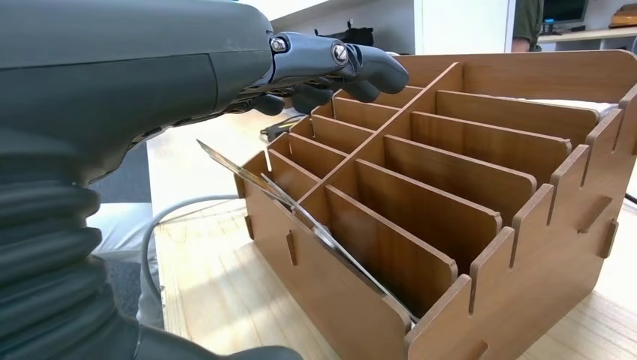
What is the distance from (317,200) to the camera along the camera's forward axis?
18.3 cm
